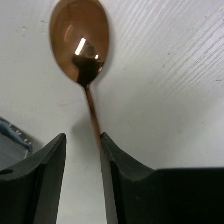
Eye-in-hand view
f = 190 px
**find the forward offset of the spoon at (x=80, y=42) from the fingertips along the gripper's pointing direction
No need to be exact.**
31 mm from the fingertips.

